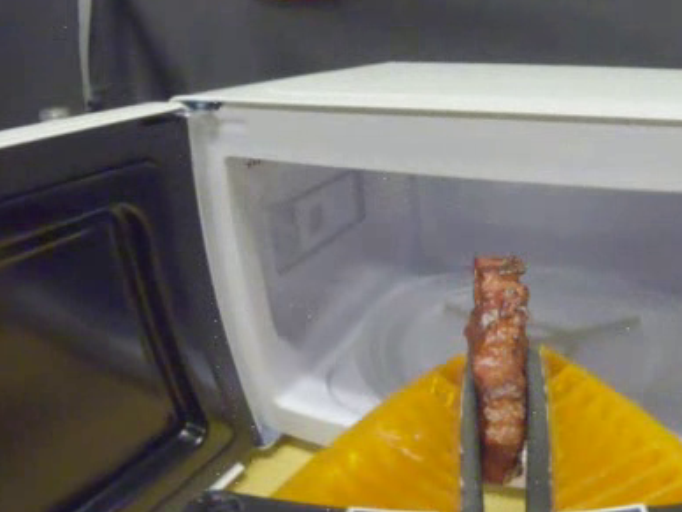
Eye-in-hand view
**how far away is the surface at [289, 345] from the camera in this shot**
362 mm.

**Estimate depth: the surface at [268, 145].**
259 mm.

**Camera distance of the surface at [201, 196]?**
282 mm.

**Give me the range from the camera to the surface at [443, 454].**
110 mm.

